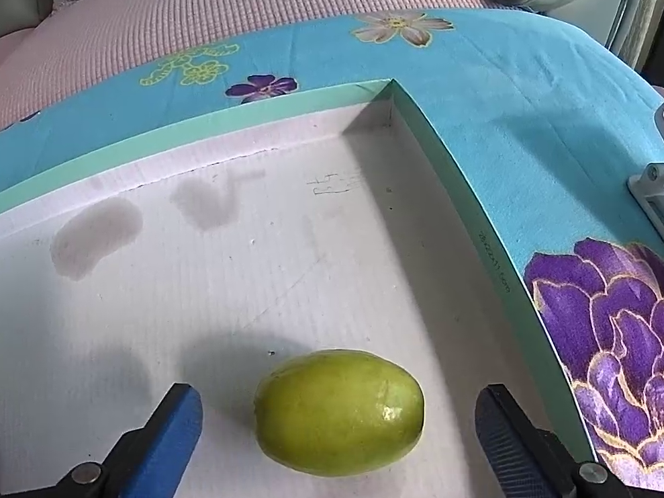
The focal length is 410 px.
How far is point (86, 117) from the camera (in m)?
0.258
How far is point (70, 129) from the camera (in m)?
0.254
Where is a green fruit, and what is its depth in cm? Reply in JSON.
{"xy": [338, 411], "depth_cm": 10.6}
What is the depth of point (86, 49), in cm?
33.9
